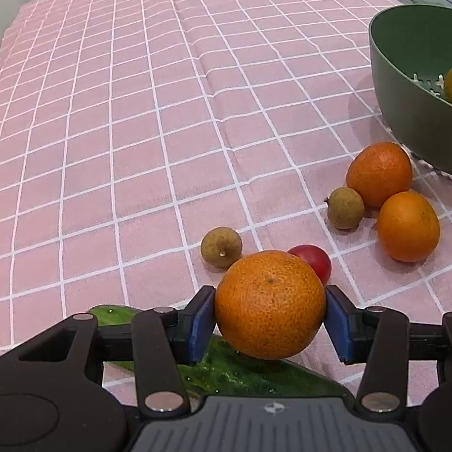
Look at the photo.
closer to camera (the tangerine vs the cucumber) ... The tangerine
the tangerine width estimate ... 0.041 m
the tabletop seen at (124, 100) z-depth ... 0.338 m
